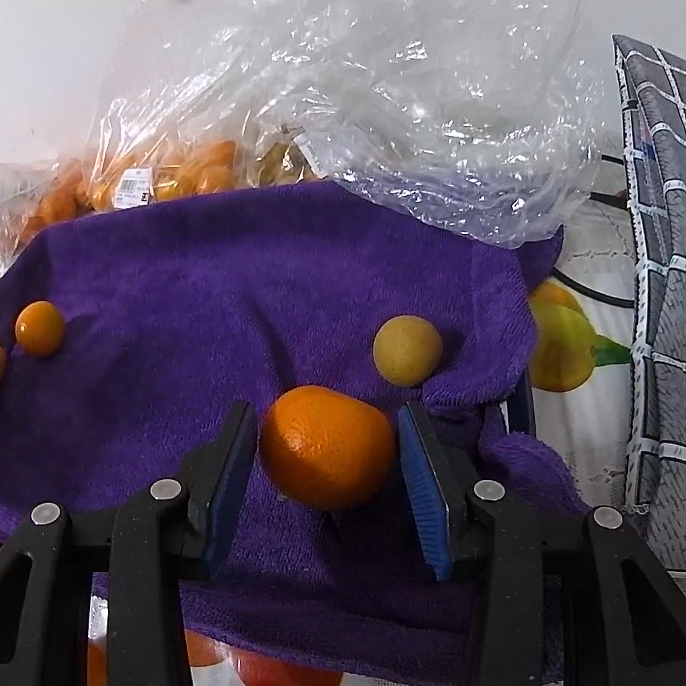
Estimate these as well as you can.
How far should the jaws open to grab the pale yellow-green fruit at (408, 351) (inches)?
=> 1.0 in
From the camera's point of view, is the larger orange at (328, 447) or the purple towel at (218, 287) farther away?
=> The purple towel
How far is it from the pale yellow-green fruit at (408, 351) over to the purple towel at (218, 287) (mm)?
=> 124 mm
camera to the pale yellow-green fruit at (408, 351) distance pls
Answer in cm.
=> 14.6 cm
